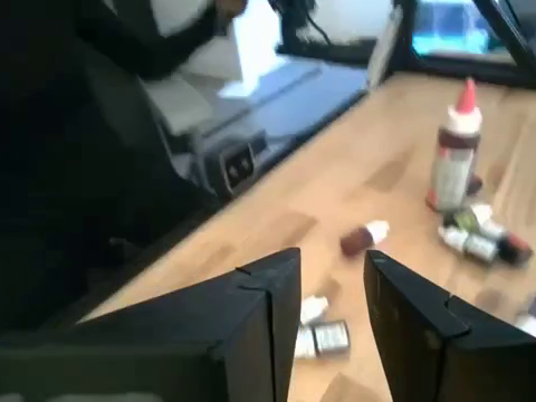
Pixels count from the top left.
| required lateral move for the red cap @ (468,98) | Right. |
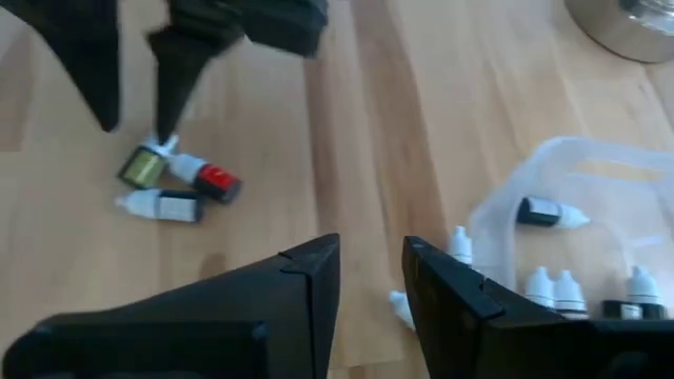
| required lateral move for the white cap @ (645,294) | Right. |
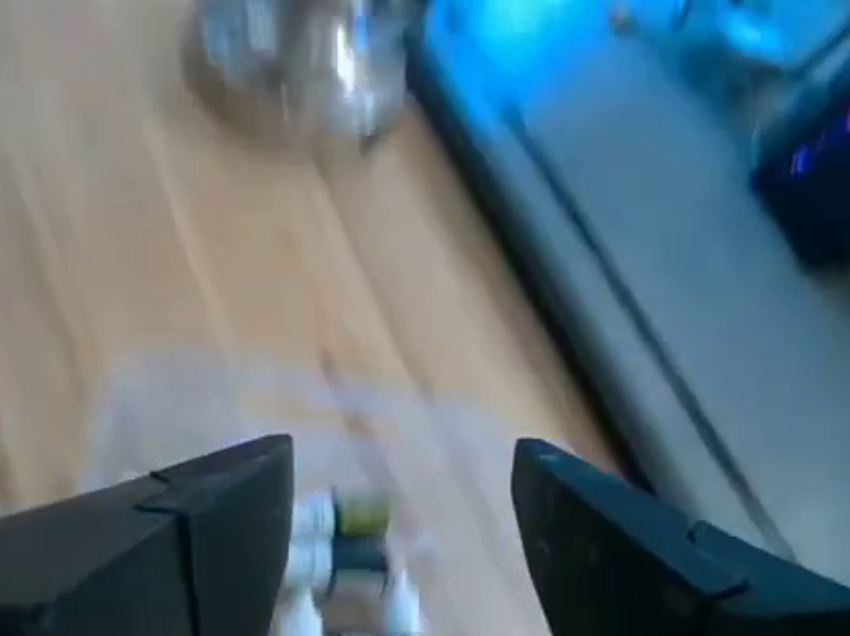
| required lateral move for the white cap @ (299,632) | Left. |
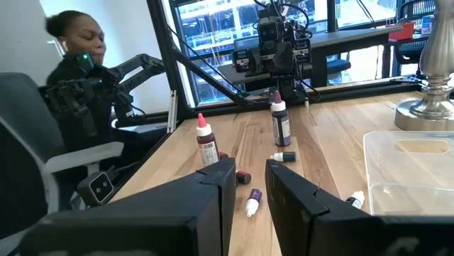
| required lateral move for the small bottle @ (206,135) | Left. |
